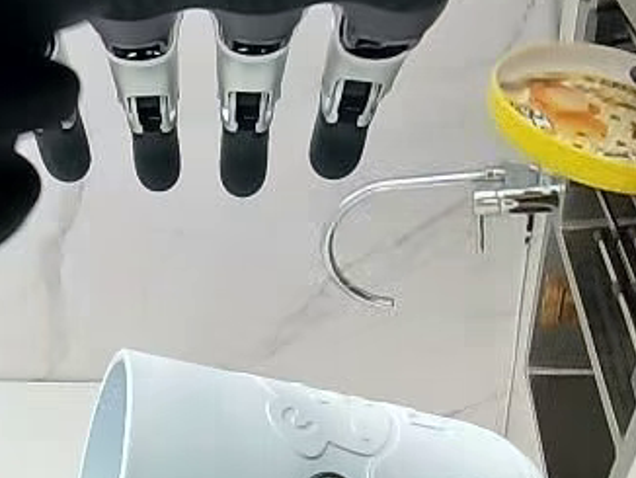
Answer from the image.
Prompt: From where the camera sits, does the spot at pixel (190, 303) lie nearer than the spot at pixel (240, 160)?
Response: no

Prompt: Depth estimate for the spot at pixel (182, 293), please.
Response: about 38.7 inches

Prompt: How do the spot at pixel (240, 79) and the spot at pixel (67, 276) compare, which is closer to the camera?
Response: the spot at pixel (240, 79)

